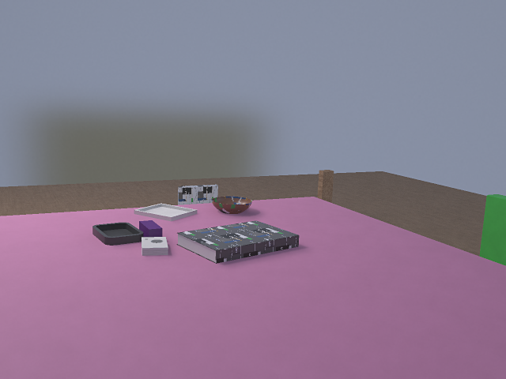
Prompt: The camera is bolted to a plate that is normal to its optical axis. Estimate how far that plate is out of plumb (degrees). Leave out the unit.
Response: 11

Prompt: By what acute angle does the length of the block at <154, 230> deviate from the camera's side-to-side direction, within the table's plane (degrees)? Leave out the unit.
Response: 63

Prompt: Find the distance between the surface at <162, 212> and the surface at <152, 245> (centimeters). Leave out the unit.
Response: 36.3

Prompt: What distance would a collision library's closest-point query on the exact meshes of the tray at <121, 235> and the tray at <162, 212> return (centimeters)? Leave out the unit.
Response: 12.7

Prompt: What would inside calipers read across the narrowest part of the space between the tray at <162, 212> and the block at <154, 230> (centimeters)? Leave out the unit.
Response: 11.3

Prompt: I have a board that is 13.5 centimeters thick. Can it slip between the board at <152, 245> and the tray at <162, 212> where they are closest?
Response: yep

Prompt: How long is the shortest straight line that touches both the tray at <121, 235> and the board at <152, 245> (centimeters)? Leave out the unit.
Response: 1.8

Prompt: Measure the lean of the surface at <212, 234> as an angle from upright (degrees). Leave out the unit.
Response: 90

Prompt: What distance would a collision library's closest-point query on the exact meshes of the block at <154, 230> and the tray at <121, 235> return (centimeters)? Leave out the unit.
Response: 0.6

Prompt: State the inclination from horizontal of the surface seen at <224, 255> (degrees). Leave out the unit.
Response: 90

